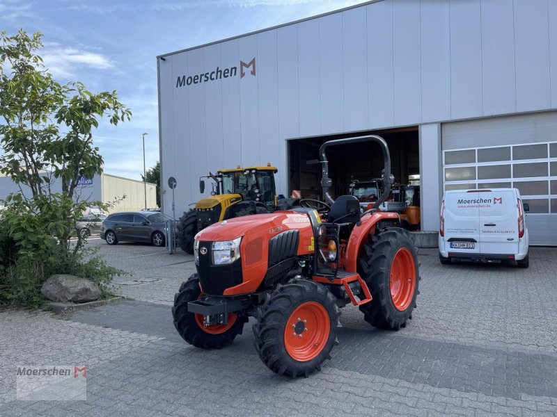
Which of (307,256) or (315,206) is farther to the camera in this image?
(315,206)

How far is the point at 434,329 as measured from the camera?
549cm

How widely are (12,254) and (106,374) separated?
165 inches

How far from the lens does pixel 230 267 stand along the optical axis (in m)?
4.07

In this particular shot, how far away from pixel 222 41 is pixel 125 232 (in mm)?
8987

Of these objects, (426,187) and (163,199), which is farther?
(163,199)

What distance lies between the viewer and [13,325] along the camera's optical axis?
6.10 metres

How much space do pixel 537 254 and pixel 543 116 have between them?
4.20 metres

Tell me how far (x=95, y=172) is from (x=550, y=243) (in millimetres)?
12914

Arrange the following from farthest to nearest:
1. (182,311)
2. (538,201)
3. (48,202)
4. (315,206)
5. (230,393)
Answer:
1. (538,201)
2. (48,202)
3. (315,206)
4. (182,311)
5. (230,393)

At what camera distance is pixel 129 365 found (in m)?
4.52

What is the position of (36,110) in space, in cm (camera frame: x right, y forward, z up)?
(-406, 751, 164)

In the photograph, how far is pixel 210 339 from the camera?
189 inches

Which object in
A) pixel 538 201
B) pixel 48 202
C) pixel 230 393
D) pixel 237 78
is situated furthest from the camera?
pixel 237 78

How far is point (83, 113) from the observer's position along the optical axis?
7.30 metres

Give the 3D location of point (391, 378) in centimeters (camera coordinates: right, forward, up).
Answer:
(101, 398, -151)

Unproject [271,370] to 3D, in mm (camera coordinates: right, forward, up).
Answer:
(-58, 3949, -1434)

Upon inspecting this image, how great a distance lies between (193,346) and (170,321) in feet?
4.49

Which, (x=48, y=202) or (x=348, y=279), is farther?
(x=48, y=202)

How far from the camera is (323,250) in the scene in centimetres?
505

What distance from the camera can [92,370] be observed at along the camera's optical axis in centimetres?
441

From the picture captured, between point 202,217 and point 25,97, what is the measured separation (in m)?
6.19

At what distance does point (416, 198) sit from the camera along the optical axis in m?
17.7
